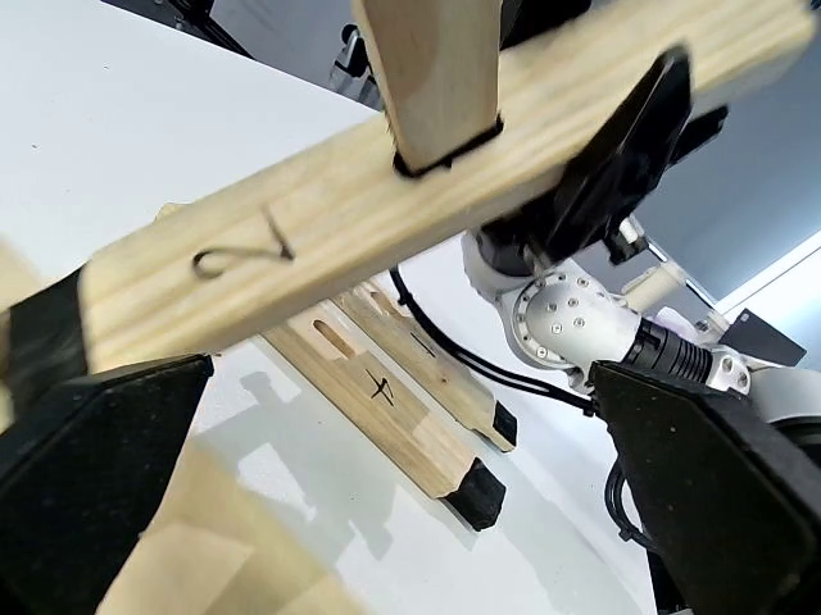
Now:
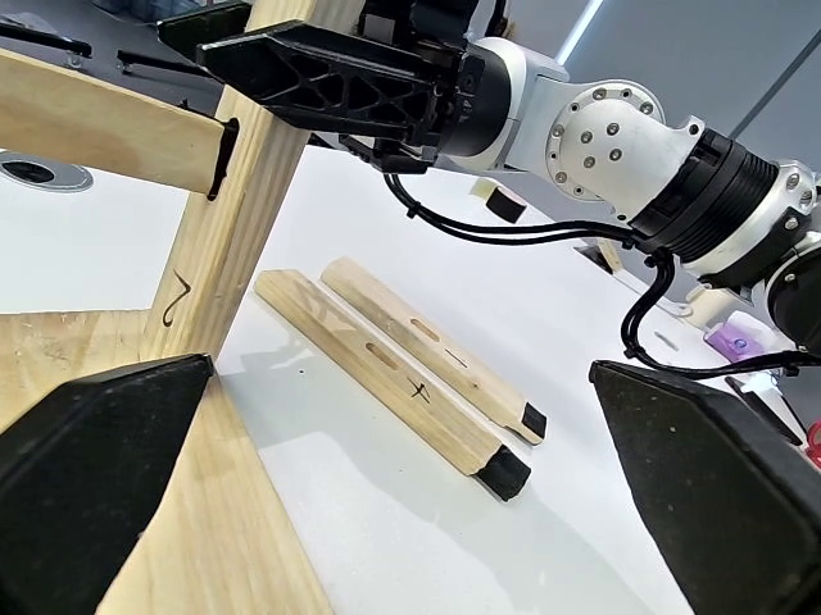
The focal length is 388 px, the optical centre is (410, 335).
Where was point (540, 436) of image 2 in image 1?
[511, 442]
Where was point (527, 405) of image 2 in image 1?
[498, 405]
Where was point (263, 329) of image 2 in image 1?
hidden
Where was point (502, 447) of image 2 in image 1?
[475, 462]
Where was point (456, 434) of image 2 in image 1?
[425, 447]
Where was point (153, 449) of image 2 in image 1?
on the gripper
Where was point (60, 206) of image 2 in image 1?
out of view
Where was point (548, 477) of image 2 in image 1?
[518, 491]
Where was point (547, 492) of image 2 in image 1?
[518, 511]
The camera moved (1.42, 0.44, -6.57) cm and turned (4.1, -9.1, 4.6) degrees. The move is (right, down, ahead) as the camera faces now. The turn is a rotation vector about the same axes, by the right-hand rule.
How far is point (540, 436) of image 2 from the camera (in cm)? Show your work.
Same point in image 1: (511, 442)
Lens distortion: small
Without the rotation = (511, 442) rotated by (-4.1, 9.1, -4.6) degrees = (594, 468)
Shift in x = 594 − 540 = 54 px
Pixels from centre = 594 − 410 = 184 px
Depth = (focal length × move right − pixels from centre × move ahead) ÷ shift = (388 × 1.42 − 184 × (-6.57)) ÷ 54 = (550.96 − (-1208.88)) ÷ 54 = 1759.84 ÷ 54 = 32.6 cm
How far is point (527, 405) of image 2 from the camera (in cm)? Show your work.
Same point in image 1: (498, 405)
Lens distortion: small
Without the rotation = (498, 405) rotated by (-4.1, 9.1, -4.6) degrees = (575, 428)
Shift in x = 575 − 527 = 48 px
Pixels from centre = 575 − 410 = 165 px
Depth = (focal length × move right − pixels from centre × move ahead) ÷ shift = (388 × 1.42 − 165 × (-6.57)) ÷ 48 = (550.96 − (-1084.05)) ÷ 48 = 1635.01 ÷ 48 = 34.1 cm
